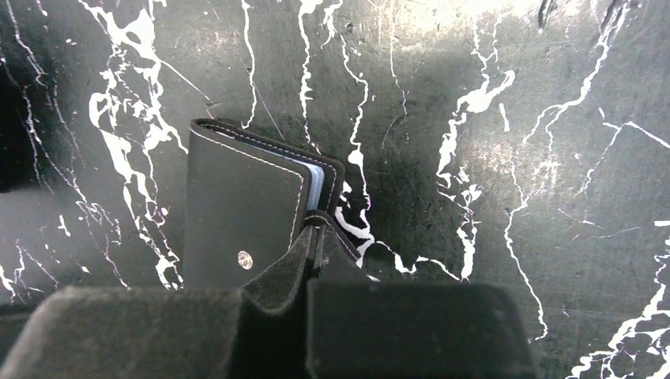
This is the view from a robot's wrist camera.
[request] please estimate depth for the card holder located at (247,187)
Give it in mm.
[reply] 150
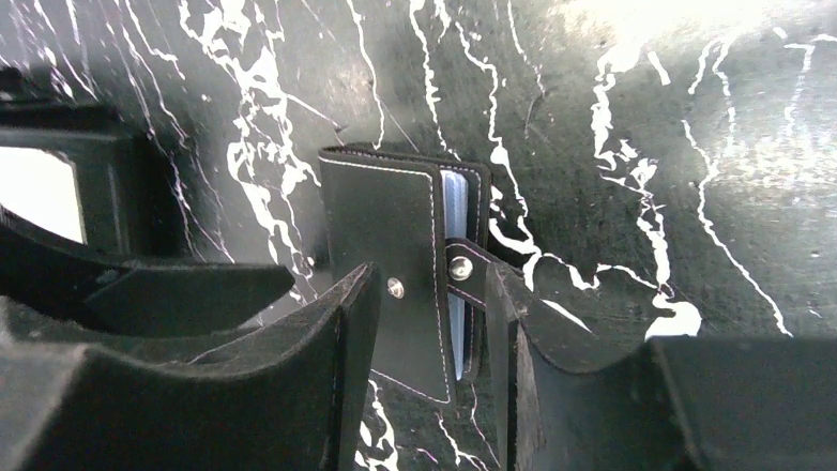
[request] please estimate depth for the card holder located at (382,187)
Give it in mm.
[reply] 175
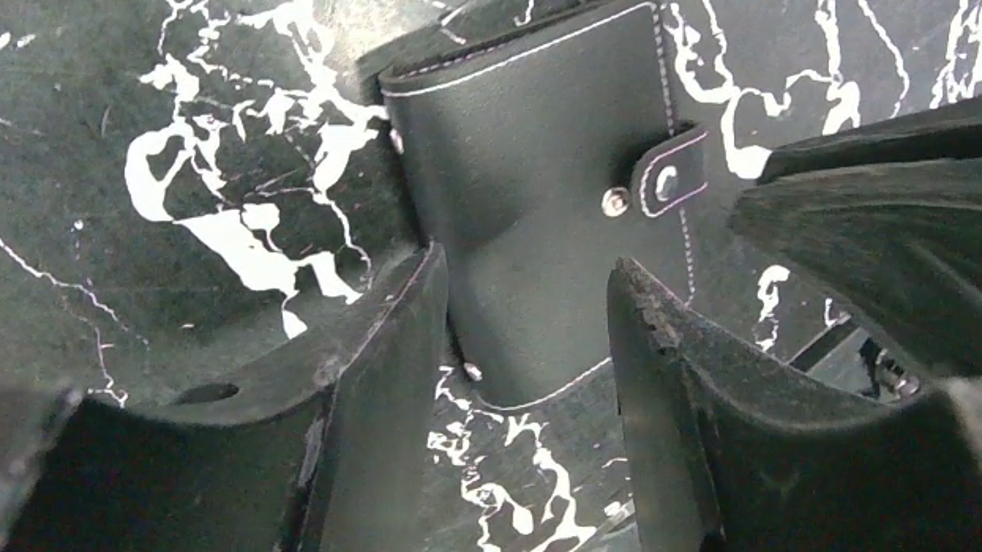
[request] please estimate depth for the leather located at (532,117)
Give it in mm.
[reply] 164
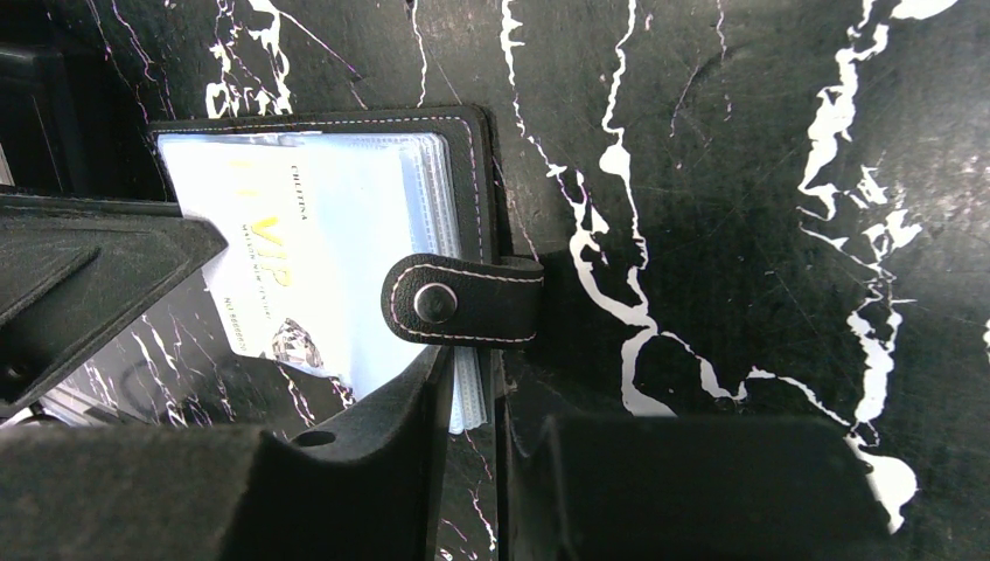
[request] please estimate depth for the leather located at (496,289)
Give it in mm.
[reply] 121
